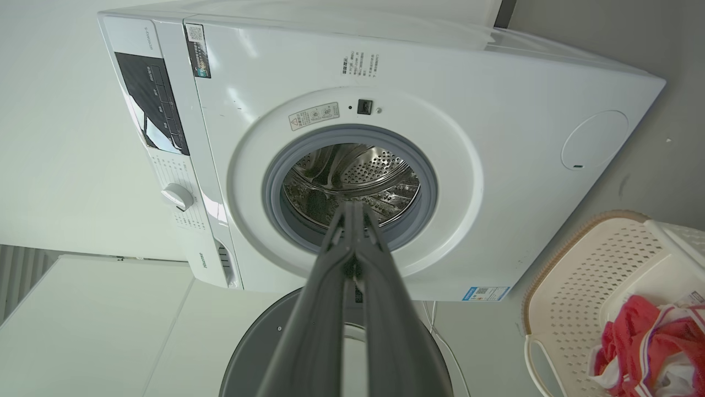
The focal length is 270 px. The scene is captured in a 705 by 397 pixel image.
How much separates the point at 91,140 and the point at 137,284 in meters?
0.716

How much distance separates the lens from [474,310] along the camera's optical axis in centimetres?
94.5

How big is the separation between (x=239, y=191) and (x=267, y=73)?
0.233m

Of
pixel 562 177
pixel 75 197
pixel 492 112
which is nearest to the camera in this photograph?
pixel 492 112

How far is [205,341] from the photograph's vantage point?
1.121m

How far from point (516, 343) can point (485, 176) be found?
0.534m

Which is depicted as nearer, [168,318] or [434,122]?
[434,122]

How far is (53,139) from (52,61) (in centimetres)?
31.2

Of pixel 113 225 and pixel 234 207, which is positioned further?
pixel 113 225

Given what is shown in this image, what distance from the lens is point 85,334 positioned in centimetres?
109.3

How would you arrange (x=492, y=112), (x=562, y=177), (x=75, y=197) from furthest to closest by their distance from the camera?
(x=75, y=197), (x=562, y=177), (x=492, y=112)

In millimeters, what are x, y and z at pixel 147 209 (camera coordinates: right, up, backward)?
(-887, -64, -1174)

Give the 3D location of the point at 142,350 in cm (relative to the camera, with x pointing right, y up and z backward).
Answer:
(-84.2, -63.3, -107.0)

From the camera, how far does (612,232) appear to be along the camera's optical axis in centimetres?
38.2

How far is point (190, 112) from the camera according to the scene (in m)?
0.410

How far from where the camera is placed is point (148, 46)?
35.3cm

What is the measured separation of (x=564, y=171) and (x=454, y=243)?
0.805 ft

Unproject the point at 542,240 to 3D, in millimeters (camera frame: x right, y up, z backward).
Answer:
(427, -101, -594)

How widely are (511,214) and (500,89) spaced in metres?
0.269

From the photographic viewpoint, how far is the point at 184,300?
1253 millimetres

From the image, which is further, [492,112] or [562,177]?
[562,177]

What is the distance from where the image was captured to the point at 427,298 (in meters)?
0.729

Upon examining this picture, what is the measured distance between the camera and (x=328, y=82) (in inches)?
14.96
